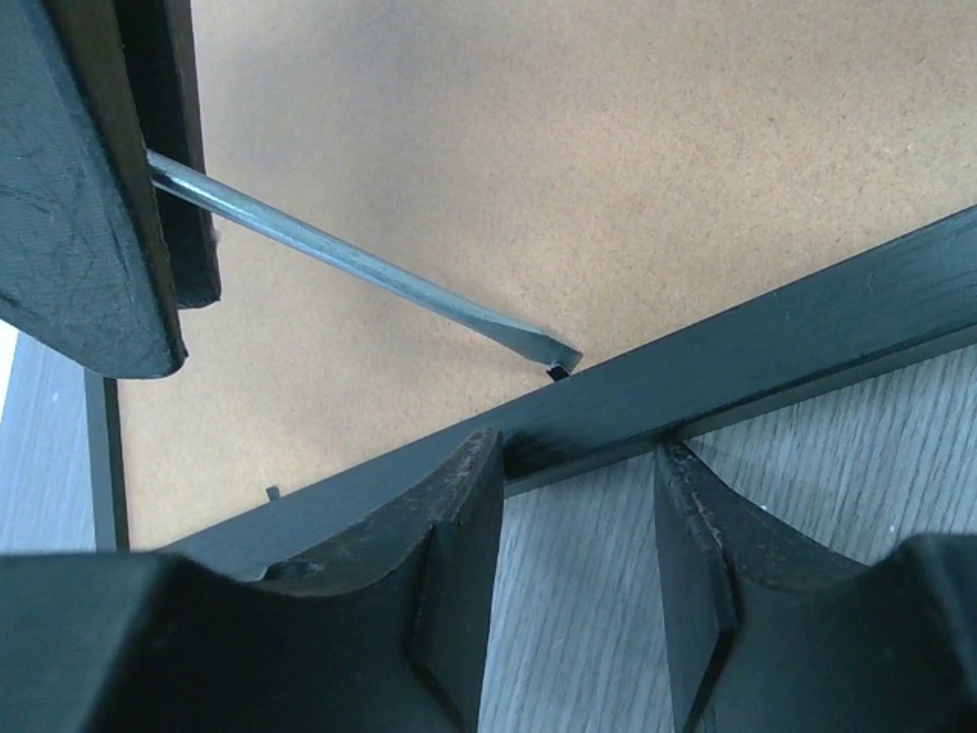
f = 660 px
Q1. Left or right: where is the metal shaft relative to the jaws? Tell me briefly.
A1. That's left.

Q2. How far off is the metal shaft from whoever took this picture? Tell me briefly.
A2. I'd estimate 105 millimetres.

